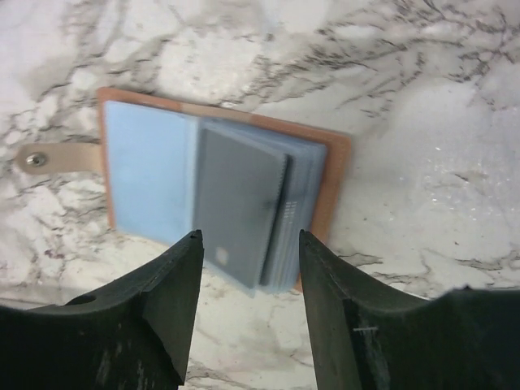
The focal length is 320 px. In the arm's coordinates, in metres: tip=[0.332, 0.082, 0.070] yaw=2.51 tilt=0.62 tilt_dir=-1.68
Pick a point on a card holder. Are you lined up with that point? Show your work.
Card holder: at (335, 175)
Where the gripper would land if lowered vertically: (268, 218)
Error right in the picture ≈ 0.032 m
Error up in the picture ≈ 0.019 m
Picture right, in the arm's axes = (cos(yaw), sin(yaw)) = (cos(2.51), sin(2.51)) = (-0.807, 0.590)
Picture up, in the arm's axes = (-sin(yaw), cos(yaw)) = (-0.590, -0.807)
Move = error right × picture right + error up × picture up = 0.032 × (-0.807, 0.590) + 0.019 × (-0.590, -0.807) = (-0.037, 0.004) m
New position = tip + move = (0.332, 0.082) + (-0.037, 0.004) = (0.295, 0.086) m
Length of the move = √((-0.037)² + 0.004²) = 0.037 m
Lined up (within 0.02 m)? 0.037 ≥ 0.02, so no
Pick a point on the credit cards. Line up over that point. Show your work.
Credit cards: at (240, 203)
Where the gripper would land if lowered vertically: (268, 218)
Error right in the picture ≈ -0.018 m
Error up in the picture ≈ 0.004 m
Picture right, in the arm's axes = (cos(yaw), sin(yaw)) = (cos(2.51), sin(2.51)) = (-0.807, 0.590)
Picture up, in the arm's axes = (-sin(yaw), cos(yaw)) = (-0.590, -0.807)
Move = error right × picture right + error up × picture up = -0.018 × (-0.807, 0.590) + 0.004 × (-0.590, -0.807) = (0.012, -0.014) m
New position = tip + move = (0.332, 0.082) + (0.012, -0.014) = (0.344, 0.068) m
Length of the move = √(0.012² + (-0.014)²) = 0.018 m
Already lined up (within 0.02 m)? 0.018 < 0.02, so yes
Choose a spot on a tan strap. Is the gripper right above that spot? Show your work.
Tan strap: at (57, 158)
Where the gripper would land if lowered vertically: (268, 218)
Error right in the picture ≈ -0.168 m
Error up in the picture ≈ 0.020 m
Picture right, in the arm's axes = (cos(yaw), sin(yaw)) = (cos(2.51), sin(2.51)) = (-0.807, 0.590)
Picture up, in the arm's axes = (-sin(yaw), cos(yaw)) = (-0.590, -0.807)
Move = error right × picture right + error up × picture up = -0.168 × (-0.807, 0.590) + 0.020 × (-0.590, -0.807) = (0.124, -0.115) m
New position = tip + move = (0.332, 0.082) + (0.124, -0.115) = (0.456, -0.033) m
Length of the move = √(0.124² + (-0.115)²) = 0.169 m
Lined up (within 0.02 m)? 0.169 ≥ 0.02, so no
